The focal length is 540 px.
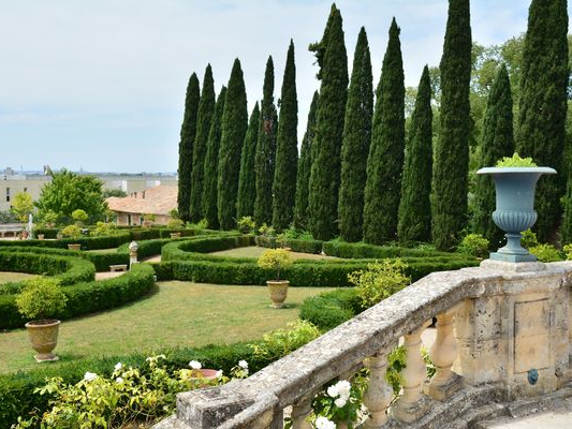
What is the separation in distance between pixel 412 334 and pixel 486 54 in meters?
41.3

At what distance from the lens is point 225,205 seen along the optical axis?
44.7 meters

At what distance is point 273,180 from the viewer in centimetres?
4189

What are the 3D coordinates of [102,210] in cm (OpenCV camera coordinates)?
(-2073, -43, 6109)

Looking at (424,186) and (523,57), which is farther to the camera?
(424,186)

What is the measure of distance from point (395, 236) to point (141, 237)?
60.5 ft

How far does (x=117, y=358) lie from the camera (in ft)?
22.2

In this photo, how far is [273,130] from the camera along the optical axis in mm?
43269

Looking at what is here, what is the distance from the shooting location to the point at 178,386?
16.5 ft

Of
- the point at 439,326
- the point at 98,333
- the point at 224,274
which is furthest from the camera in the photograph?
the point at 224,274

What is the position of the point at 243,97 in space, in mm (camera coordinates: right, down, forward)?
(-3604, -9855, 45565)

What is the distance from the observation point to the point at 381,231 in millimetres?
30544

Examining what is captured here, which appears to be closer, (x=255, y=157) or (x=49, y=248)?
(x=49, y=248)

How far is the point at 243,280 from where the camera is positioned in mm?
20146

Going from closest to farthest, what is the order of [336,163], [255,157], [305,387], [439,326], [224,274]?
1. [305,387]
2. [439,326]
3. [224,274]
4. [336,163]
5. [255,157]

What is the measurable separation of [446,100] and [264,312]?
1776 cm

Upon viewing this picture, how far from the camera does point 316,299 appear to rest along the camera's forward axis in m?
11.4

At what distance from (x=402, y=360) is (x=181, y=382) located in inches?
81.1

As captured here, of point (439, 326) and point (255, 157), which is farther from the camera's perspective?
point (255, 157)

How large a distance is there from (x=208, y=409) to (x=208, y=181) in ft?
147

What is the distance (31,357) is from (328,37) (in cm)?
2950

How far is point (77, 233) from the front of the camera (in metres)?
35.4

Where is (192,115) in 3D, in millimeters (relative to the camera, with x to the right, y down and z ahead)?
(-8599, -9141, 49940)
